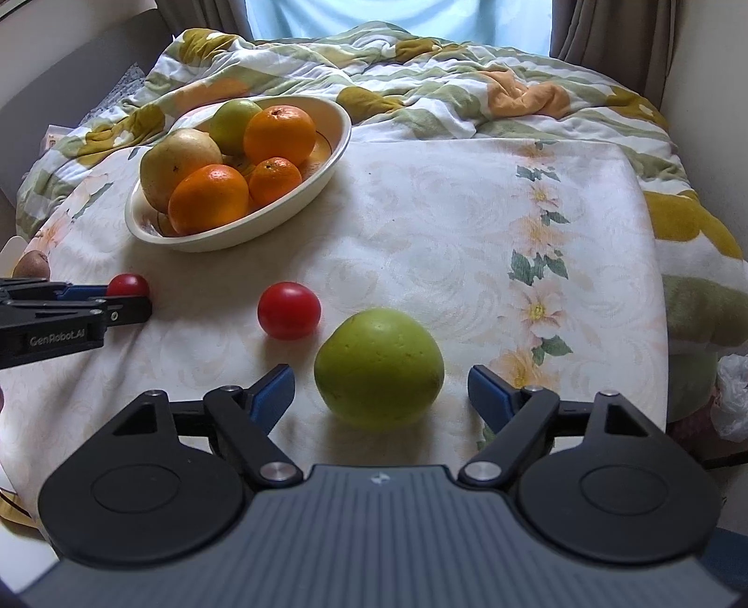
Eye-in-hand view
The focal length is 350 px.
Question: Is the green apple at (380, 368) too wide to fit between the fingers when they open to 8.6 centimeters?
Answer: no

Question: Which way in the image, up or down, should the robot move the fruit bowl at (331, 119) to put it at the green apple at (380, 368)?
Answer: down

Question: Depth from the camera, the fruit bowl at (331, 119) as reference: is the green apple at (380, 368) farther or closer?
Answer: closer

